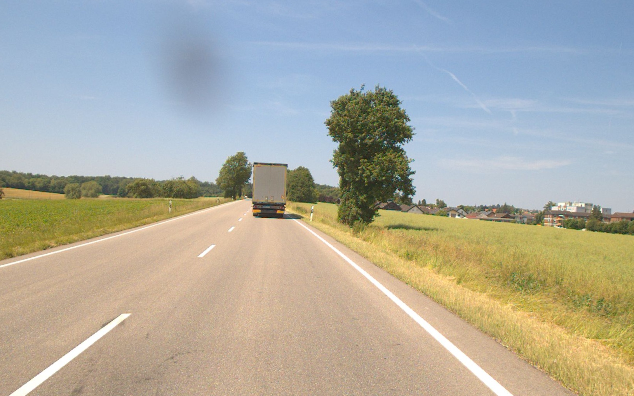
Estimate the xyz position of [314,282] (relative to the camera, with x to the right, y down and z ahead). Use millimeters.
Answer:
(-51, 1479, 11551)

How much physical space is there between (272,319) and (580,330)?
15.2 ft

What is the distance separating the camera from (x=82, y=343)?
653cm

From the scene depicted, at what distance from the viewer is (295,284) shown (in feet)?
37.0

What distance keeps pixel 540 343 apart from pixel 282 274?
6.73 metres

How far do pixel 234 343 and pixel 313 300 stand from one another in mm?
3001

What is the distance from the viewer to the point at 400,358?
615 cm

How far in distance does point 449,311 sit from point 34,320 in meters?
5.45

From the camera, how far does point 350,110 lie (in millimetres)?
41795

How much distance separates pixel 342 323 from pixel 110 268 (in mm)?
7282

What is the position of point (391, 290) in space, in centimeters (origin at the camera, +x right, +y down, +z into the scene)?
(127, 150, 1070)

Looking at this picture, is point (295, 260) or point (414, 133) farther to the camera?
point (414, 133)

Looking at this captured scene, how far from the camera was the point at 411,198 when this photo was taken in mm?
43593

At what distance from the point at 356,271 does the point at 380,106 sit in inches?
1185

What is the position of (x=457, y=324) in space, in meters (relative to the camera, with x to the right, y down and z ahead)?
(1.73, 1.49, 7.79)

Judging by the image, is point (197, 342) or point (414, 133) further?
point (414, 133)

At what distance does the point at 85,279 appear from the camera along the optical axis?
1151cm

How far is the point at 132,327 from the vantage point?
7.54 m

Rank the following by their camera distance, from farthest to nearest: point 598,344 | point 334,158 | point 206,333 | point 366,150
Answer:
point 334,158 → point 366,150 → point 598,344 → point 206,333

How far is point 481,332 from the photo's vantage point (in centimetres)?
731

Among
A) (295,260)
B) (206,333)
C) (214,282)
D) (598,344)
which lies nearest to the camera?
(206,333)

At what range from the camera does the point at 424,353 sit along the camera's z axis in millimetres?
6401

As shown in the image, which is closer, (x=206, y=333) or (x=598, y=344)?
(x=206, y=333)
